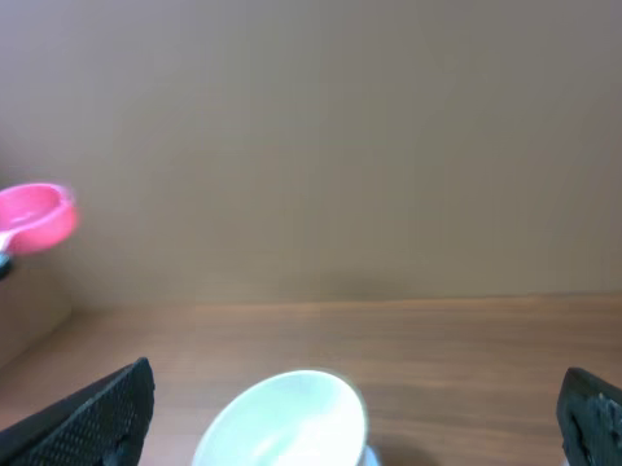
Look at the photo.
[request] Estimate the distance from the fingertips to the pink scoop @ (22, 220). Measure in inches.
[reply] 16.5
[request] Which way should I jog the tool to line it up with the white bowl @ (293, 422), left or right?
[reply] left
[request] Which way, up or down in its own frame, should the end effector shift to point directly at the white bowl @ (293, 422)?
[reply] down
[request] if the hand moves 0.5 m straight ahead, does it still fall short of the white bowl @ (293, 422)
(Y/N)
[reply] N
